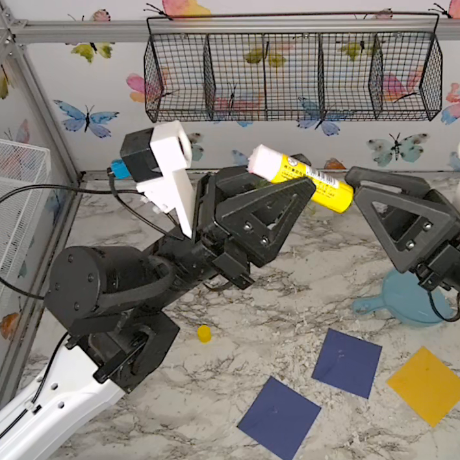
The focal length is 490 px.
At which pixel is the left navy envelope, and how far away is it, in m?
(279, 417), 0.868 m
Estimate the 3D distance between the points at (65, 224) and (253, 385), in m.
0.63
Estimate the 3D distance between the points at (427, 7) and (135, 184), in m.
0.79
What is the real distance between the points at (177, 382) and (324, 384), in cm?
27.1
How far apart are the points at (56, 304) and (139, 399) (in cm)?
55.6
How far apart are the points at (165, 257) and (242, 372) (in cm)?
54.5
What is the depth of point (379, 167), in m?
1.27
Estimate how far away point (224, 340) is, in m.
0.96
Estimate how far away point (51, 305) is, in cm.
39.7
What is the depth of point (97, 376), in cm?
43.8
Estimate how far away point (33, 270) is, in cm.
110.3
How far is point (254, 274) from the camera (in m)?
1.05
